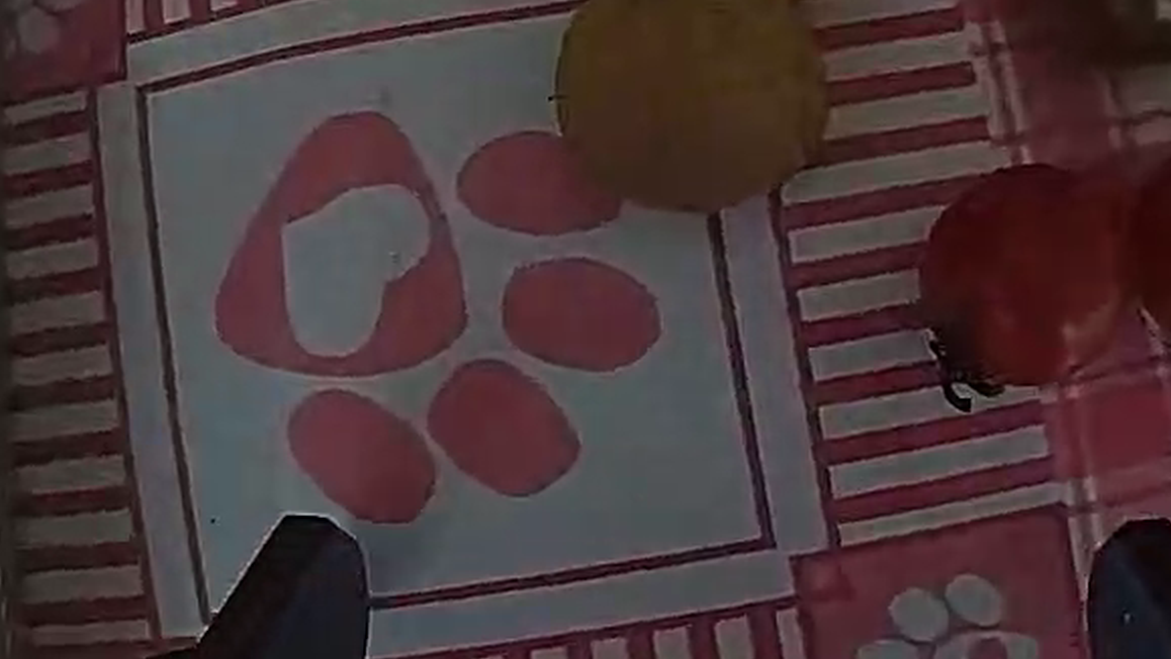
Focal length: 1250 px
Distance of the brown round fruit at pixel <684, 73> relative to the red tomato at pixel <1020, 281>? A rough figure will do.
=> It comes to 4 cm.
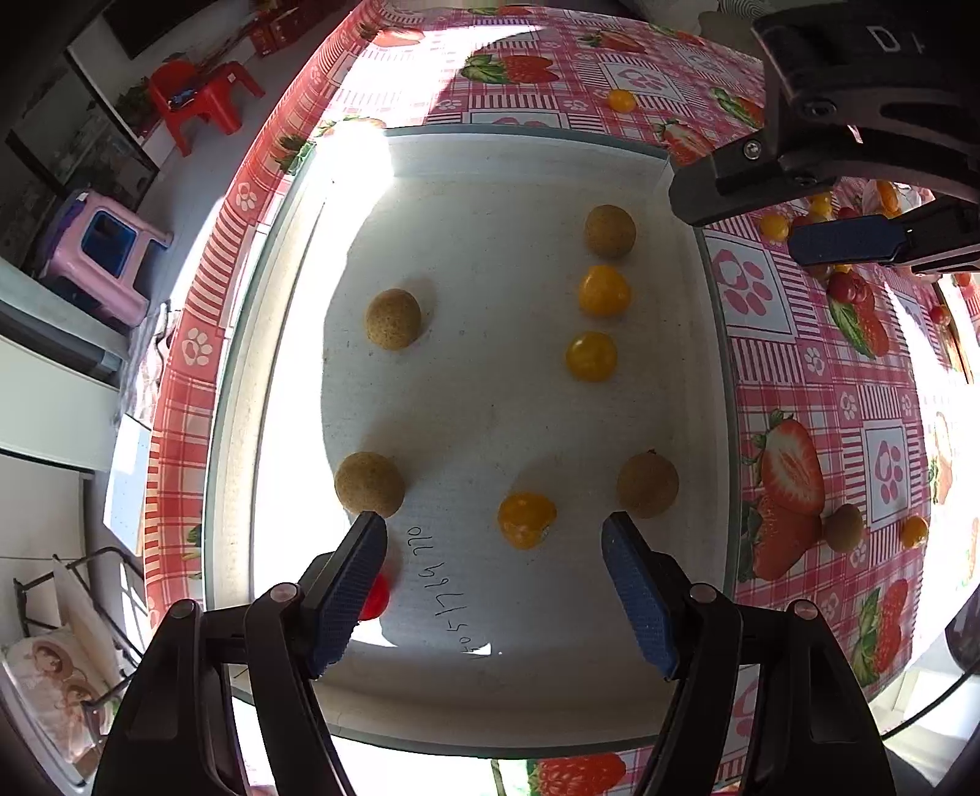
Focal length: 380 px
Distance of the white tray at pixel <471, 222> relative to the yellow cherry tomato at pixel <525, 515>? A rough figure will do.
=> It comes to 15 cm.
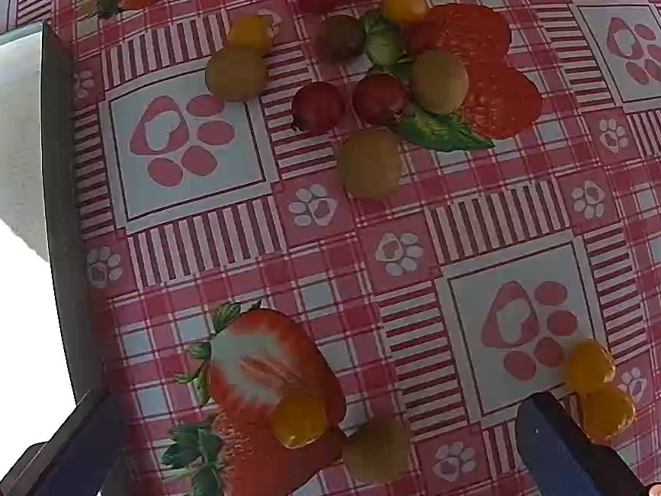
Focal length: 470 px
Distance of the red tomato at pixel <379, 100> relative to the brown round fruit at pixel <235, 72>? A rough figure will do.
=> It comes to 6 cm.
